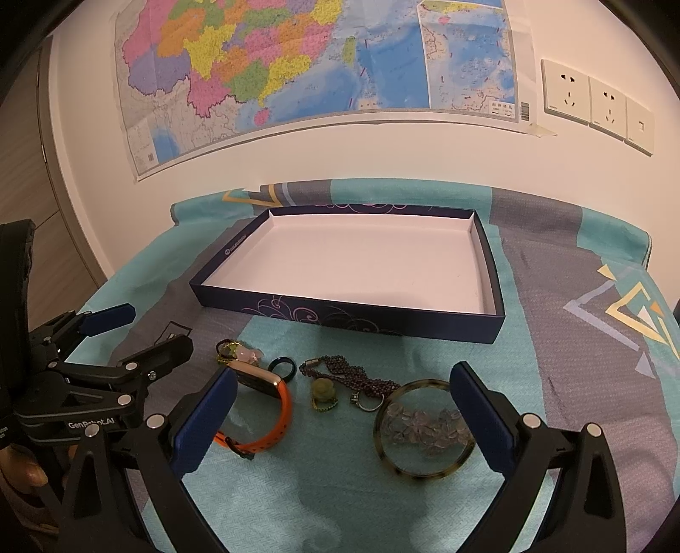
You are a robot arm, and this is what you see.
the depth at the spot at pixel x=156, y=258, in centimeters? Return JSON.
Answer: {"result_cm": 38.9}
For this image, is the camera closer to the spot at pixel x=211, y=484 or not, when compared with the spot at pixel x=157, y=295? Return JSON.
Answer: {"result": true}
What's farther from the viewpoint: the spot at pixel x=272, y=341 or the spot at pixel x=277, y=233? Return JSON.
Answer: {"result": "spot at pixel x=277, y=233"}
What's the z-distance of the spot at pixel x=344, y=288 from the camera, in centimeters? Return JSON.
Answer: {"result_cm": 25.3}
